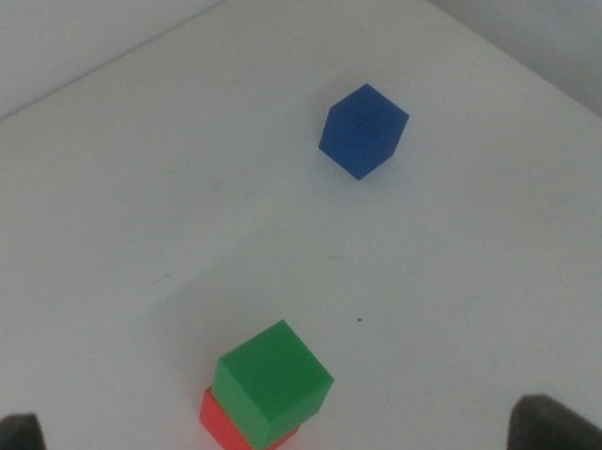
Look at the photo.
- Along the viewing direction, how far away is the green cube at <274, 380> in centimeters?
- around 44 cm
- Tell me how far into the scene the blue cube at <366, 119> sits, measured from the camera. Measure in centimeters.
- around 66 cm
- Find the true width of the blue cube at <366, 119>. Measure in centimeters.
- around 7 cm
